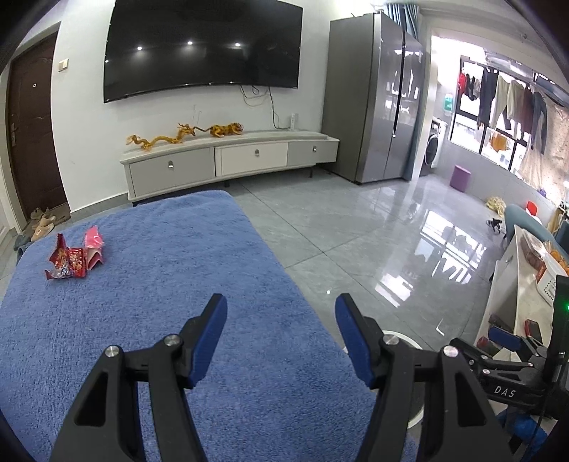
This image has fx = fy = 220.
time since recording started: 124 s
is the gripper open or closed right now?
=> it's open, with the two black fingers spread wide apart.
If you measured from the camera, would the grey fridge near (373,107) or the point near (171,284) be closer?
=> point near (171,284)
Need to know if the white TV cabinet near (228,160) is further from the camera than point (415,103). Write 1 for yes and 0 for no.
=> 0
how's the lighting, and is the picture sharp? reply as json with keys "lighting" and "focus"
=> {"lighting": "bright, with daylight from the window reflecting off the floor", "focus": "mostly sharp"}
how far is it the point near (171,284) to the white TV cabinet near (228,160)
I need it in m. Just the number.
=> 1.39
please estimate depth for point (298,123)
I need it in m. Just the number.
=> 1.92
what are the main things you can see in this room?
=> there's a wall-mounted tv, a low cabinet with drawers, a tall grey fridge, a dark door, a big blue covered surface with small red and pink items on it, and clothes hanging by a window.
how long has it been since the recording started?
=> it's been 124 seconds since the recording started.
